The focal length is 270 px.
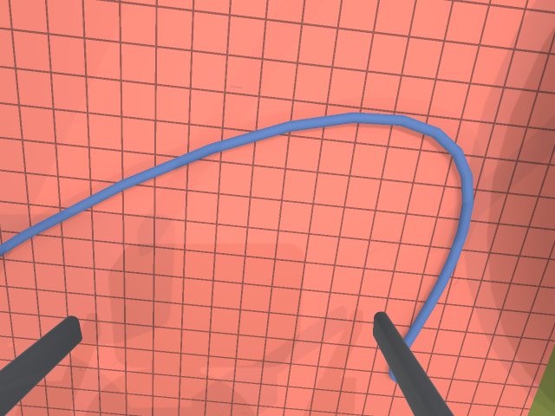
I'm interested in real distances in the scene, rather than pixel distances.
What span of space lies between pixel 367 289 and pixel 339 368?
0.128 ft

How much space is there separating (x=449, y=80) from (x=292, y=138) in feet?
0.18

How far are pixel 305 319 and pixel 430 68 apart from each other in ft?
0.34

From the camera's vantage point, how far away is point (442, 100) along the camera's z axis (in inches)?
3.69

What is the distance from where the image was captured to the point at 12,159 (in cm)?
9.9

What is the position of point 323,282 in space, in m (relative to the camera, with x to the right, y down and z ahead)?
(0.019, 0.030, 0.109)

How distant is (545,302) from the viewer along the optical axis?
0.11 meters

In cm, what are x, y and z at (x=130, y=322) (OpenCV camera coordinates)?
(-6.1, 4.8, 11.3)

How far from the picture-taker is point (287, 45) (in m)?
0.09

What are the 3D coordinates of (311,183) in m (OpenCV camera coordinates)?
(0.013, -0.009, 0.100)

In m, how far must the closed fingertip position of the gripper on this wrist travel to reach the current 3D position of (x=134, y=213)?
0.05

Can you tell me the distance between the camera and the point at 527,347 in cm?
11.5

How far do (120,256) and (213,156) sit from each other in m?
0.05

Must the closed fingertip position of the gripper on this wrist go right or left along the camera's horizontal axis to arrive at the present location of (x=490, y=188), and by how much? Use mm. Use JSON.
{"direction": "right", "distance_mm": 96}

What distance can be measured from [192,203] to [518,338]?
145 mm

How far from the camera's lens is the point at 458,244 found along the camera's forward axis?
102 mm

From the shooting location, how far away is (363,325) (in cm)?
11.3

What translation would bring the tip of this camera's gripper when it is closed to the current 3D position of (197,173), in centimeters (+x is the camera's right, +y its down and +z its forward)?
(-1.1, -5.4, 0.3)

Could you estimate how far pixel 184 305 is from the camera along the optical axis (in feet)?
0.36

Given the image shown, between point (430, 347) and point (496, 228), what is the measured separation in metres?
0.06

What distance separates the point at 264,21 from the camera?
0.09m
